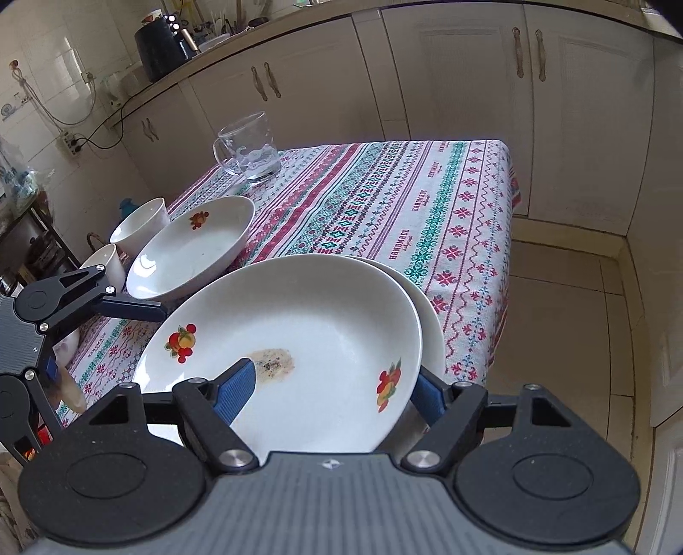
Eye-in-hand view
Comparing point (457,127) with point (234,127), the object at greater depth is point (457,127).
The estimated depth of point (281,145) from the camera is 1109 mm.
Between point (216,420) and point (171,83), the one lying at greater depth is point (171,83).
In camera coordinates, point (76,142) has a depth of 1199 mm.
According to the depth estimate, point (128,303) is 201 mm from the camera.
